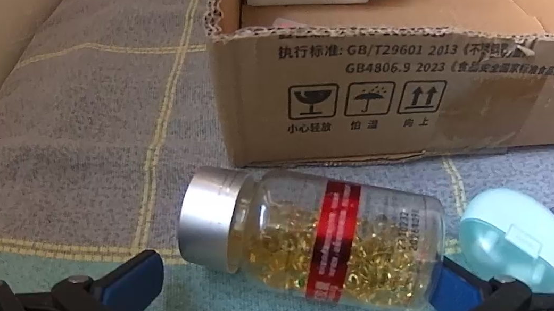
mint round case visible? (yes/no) Yes
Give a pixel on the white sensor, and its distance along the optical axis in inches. Not visible
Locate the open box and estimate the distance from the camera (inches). x=429, y=101, 6.5 inches
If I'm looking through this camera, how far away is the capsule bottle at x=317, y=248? About 5.0 inches
